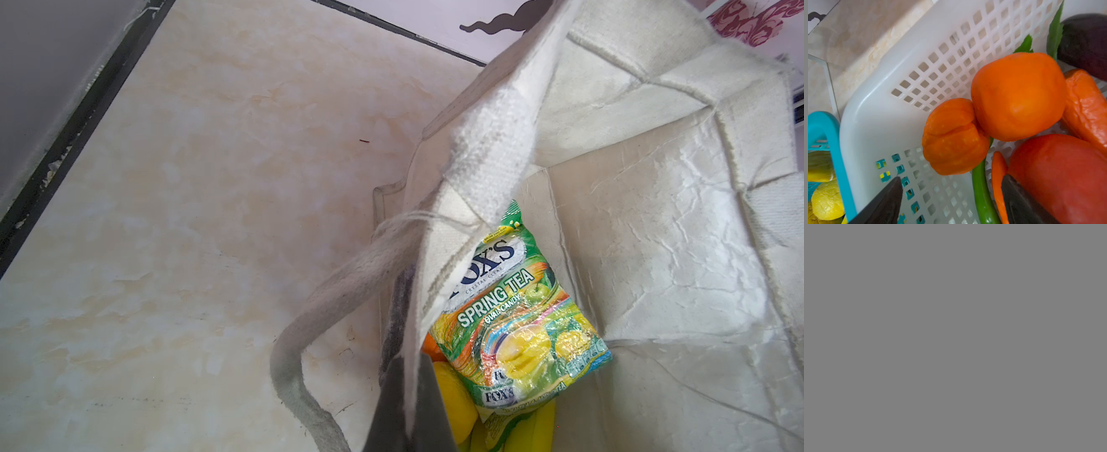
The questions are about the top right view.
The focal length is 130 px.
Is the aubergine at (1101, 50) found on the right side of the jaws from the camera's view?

yes

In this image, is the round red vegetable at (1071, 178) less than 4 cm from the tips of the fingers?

no

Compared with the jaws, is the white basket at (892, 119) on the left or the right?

left

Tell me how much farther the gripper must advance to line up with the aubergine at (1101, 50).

44 mm

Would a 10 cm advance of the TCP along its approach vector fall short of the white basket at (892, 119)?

no

